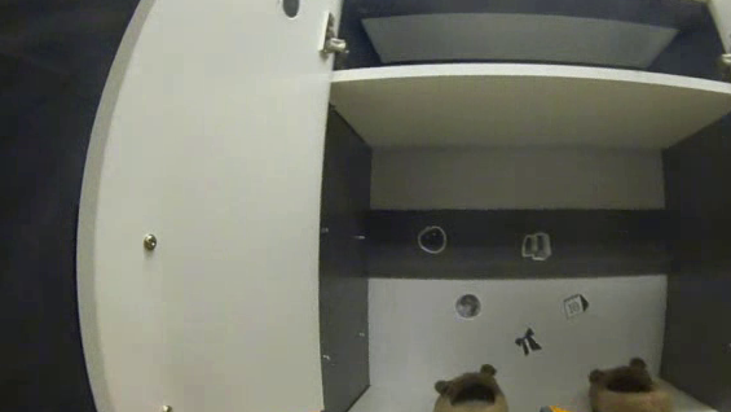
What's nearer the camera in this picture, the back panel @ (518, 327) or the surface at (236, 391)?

the surface at (236, 391)

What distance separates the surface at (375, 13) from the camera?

52.8 centimeters

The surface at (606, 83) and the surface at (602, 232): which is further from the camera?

the surface at (602, 232)

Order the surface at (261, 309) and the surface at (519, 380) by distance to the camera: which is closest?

the surface at (261, 309)

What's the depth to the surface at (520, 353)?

57.5 centimeters

